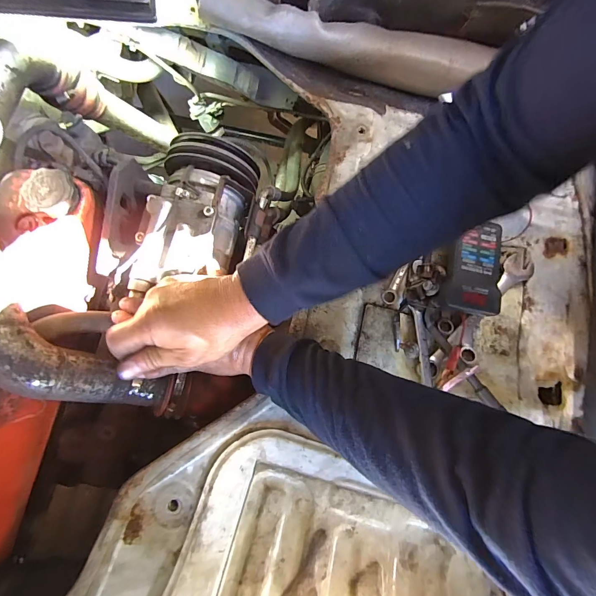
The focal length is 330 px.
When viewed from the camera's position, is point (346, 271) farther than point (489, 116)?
Yes

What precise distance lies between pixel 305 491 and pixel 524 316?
1.127ft

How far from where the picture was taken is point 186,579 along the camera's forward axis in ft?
1.016

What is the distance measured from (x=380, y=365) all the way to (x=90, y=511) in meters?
0.419

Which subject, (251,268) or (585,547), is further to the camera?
(251,268)

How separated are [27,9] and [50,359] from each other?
1.248 feet

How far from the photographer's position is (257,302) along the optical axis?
289 millimetres

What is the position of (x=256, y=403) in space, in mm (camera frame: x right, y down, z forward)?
(-48, 120, 374)

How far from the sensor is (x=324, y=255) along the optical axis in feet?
0.900

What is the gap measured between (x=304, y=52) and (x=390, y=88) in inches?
5.42

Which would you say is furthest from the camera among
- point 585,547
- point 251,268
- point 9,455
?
point 9,455

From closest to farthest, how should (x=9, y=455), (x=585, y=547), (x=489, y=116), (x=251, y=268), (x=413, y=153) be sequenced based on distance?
(x=585, y=547) → (x=489, y=116) → (x=413, y=153) → (x=251, y=268) → (x=9, y=455)

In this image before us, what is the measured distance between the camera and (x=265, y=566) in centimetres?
32.4

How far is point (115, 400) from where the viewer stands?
14.33 inches

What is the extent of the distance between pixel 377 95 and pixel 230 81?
0.730 ft

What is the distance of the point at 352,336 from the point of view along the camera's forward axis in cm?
41.3

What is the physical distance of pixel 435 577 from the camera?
1.131 ft

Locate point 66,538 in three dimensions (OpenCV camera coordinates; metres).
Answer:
(-0.292, 0.302, 0.413)

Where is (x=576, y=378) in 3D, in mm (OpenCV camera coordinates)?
(333, 96, 402)

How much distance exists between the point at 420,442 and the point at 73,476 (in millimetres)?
441

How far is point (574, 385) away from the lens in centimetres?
39.7

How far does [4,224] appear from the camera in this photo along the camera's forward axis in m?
0.368

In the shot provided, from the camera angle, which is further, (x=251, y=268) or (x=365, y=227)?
(x=251, y=268)
